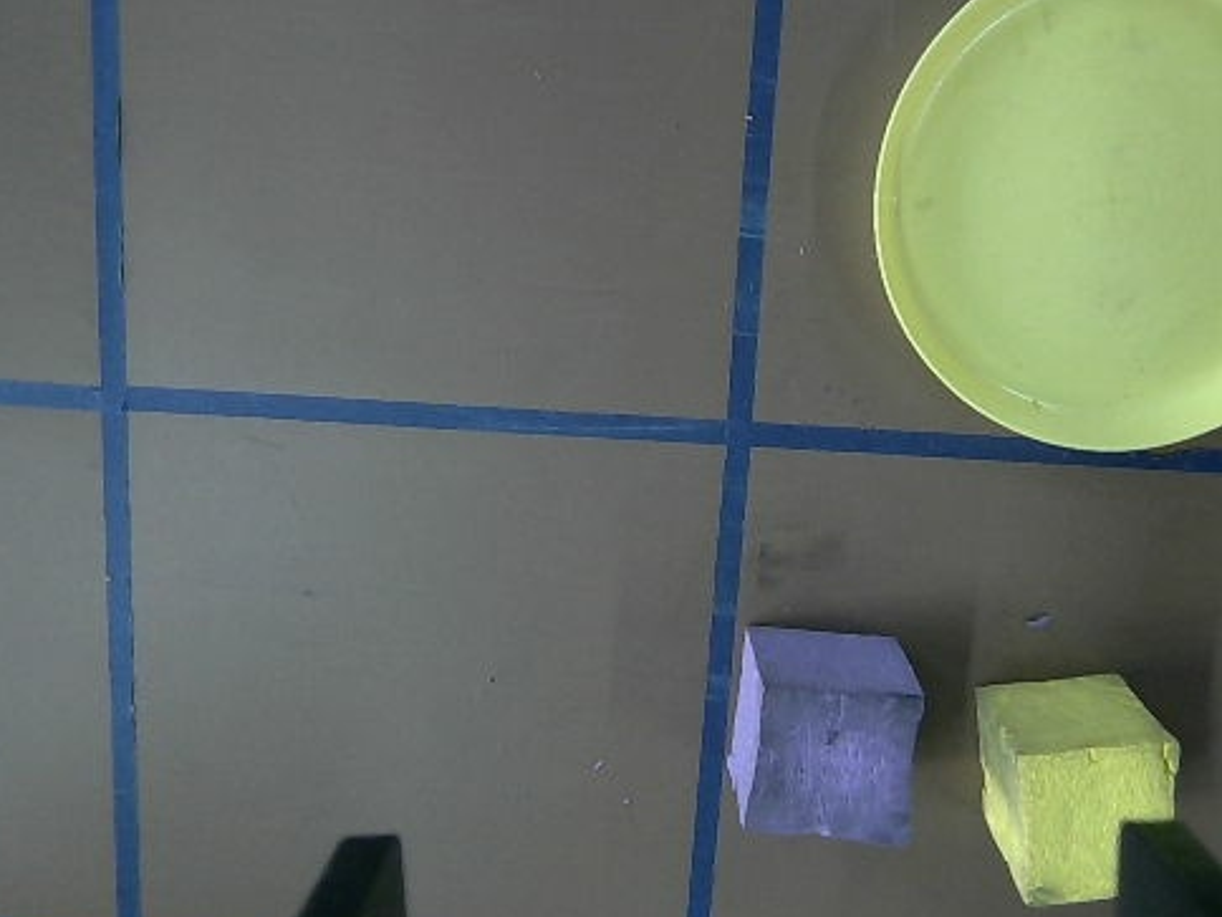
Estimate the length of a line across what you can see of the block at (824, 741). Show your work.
Physical size ≈ 7.6 cm
Opposite edges: (815, 835), (836, 634)
Size in pixels = √((836 - 815)² + (835 - 634)²) = 202 px
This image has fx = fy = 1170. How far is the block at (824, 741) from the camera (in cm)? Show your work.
Depth = focal length × physical size / size in pixels = 1170 × 7.6 / 202 = 44.0 cm
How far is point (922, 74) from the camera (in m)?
0.417
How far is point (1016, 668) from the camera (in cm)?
47.7
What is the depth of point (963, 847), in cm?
49.4
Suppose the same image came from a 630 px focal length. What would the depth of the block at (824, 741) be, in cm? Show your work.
Depth = focal length × physical size / size in pixels = 630 × 7.6 / 202 = 23.7 cm
